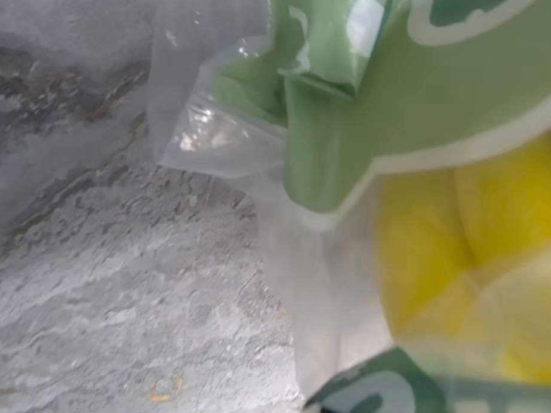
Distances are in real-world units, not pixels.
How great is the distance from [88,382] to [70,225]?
0.203 feet

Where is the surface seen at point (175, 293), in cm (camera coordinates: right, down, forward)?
(-4.3, 3.6, 19.9)

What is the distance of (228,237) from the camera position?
0.204 metres

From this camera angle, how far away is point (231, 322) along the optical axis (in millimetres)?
204

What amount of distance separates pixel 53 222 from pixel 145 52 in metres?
0.079

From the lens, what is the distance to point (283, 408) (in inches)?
8.18

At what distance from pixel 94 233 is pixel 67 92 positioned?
0.189ft

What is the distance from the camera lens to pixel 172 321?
199 mm

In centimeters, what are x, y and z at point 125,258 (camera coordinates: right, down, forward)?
(-6.3, 2.0, 19.6)

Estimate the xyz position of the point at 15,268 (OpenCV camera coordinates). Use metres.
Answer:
(-0.100, 0.022, 0.189)

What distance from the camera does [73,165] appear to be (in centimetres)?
19.2

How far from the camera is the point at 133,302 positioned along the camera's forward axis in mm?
196

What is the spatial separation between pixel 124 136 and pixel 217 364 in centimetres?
10.7

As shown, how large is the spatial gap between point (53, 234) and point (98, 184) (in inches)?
0.97

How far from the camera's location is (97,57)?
0.194 m

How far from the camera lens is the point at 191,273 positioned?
201 millimetres

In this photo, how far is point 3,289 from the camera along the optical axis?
0.188 metres
